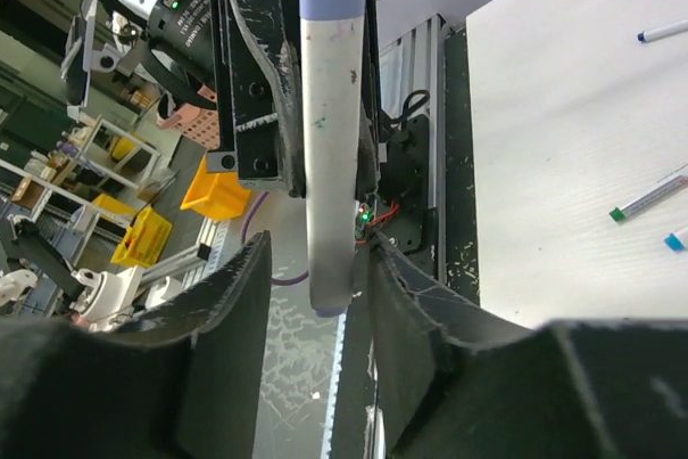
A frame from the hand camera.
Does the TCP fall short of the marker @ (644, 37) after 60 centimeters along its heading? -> No.
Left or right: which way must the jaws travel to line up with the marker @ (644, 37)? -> Right.
